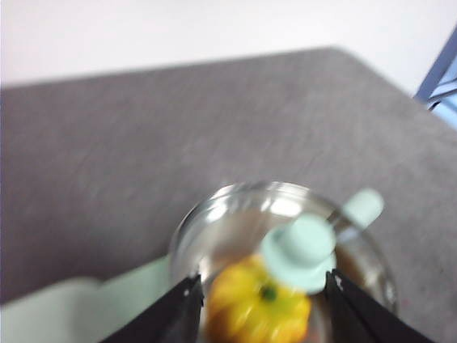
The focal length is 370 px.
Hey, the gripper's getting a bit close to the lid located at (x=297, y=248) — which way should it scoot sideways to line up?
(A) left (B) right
(B)

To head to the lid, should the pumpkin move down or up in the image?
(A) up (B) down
(A)

